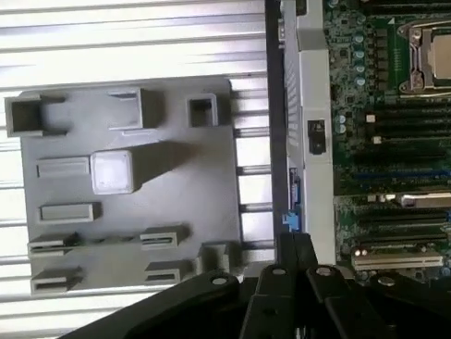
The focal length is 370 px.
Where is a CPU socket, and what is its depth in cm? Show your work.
Location: (449, 49)
Endpoints: (445, 20), (450, 93)
Size in pixels = √((450 − 445)² + (93 − 20)²) = 73 px
True size ≈ 7.2 cm
Distance = focal length × true size ÷ size in pixels = 370 × 7.2 ÷ 73 = 36.5 cm
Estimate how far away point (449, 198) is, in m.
0.292
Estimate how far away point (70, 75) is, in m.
0.377
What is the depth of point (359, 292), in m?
0.093
